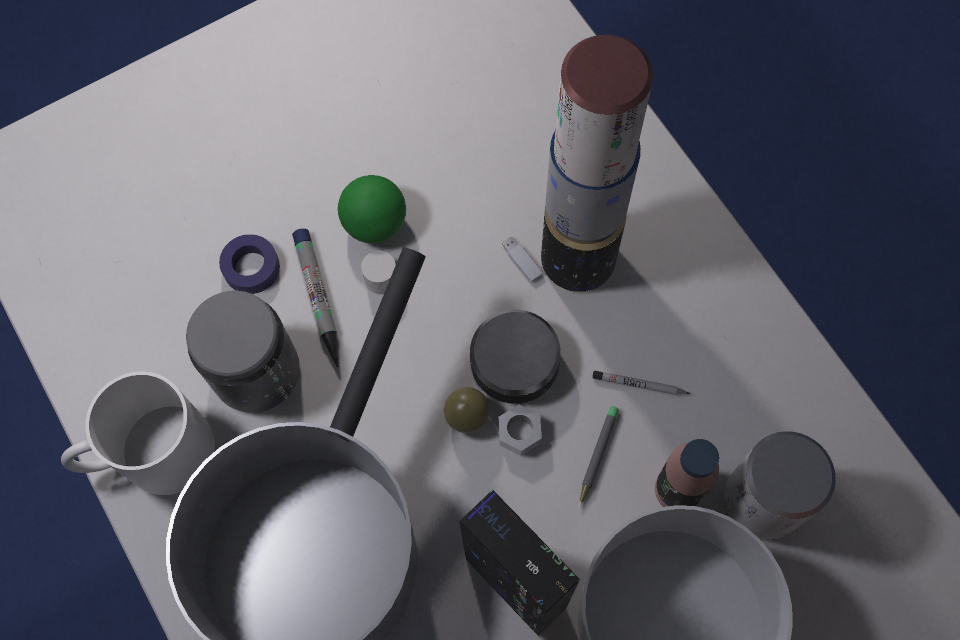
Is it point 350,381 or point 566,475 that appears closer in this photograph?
point 350,381

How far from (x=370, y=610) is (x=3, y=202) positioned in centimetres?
56.1

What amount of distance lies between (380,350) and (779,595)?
0.390m

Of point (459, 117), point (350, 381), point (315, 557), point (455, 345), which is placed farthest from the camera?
point (459, 117)

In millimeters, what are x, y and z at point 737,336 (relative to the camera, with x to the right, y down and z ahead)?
(248, 16, 1124)

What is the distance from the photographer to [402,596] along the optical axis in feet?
3.177

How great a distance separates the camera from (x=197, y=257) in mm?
1161

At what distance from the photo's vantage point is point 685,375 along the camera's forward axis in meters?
1.111

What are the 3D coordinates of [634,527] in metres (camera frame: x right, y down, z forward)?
(0.133, 0.178, 1.001)

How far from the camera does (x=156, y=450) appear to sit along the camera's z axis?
1.090 meters

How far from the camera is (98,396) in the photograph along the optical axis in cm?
100.4

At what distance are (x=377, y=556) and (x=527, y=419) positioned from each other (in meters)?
0.185

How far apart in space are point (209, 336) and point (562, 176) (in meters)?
0.335

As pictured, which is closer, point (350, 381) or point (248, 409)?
point (350, 381)

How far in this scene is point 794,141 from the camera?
2.188 metres

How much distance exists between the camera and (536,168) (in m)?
1.189

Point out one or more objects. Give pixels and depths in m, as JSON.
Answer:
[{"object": "can", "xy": [515, 356], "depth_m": 1.083}, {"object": "pen", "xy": [638, 383], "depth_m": 1.101}]

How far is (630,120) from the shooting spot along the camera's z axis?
843 mm
